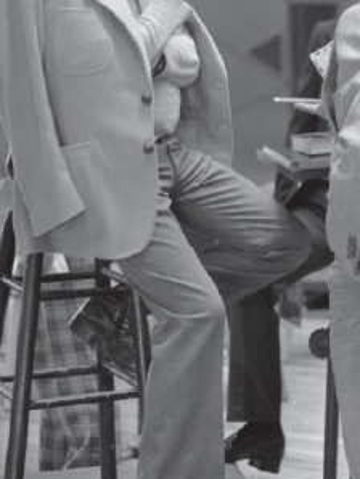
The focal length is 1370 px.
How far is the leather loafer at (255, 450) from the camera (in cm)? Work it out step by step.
Edge pixels: (225, 448), (285, 448)
Physical span ≈ 14.3 cm
Span in the image = 285 − 225 = 60 px
Depth = focal length × physical span / span in the image = 1370 × 14.3 / 60 = 326.5 cm
